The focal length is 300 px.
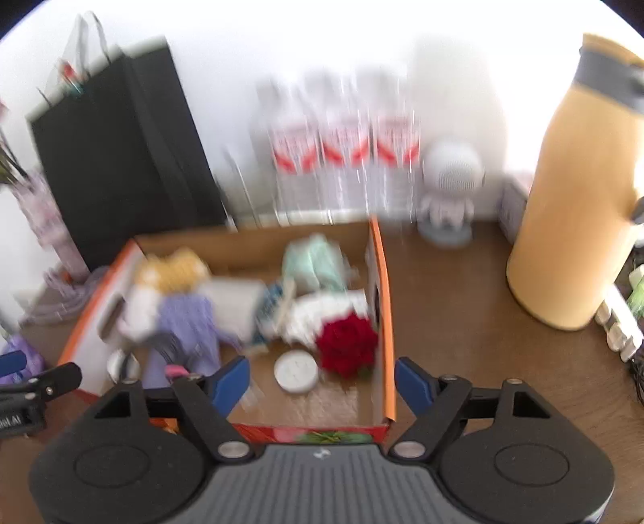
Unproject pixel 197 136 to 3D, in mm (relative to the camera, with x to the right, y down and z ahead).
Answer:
(-180, -221, 360)

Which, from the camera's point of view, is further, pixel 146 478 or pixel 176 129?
pixel 176 129

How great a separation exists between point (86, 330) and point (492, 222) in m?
0.577

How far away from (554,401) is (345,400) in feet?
0.705

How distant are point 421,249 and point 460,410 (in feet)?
1.093

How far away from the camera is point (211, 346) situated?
10.91 inches

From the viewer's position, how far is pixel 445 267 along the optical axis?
13.98 inches

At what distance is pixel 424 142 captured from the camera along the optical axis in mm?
353

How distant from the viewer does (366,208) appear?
0.388 metres

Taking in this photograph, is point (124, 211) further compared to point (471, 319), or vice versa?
point (124, 211)

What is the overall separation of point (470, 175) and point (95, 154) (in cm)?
47.4

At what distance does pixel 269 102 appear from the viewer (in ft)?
1.049

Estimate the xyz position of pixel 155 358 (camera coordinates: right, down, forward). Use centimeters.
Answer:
(-18.3, 7.5, 28.6)

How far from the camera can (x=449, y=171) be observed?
317 mm

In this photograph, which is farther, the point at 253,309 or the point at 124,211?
the point at 124,211

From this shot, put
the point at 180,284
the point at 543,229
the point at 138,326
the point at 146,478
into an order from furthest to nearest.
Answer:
the point at 180,284 > the point at 138,326 > the point at 543,229 > the point at 146,478

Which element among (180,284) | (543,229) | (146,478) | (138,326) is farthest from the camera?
(180,284)

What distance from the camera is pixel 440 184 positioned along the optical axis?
33.4cm

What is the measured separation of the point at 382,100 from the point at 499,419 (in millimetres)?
350

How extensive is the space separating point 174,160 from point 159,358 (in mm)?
239

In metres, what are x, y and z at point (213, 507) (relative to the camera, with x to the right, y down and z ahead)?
(-0.019, 0.037, 0.038)

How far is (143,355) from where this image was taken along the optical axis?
30.7cm

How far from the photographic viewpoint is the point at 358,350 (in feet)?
0.826
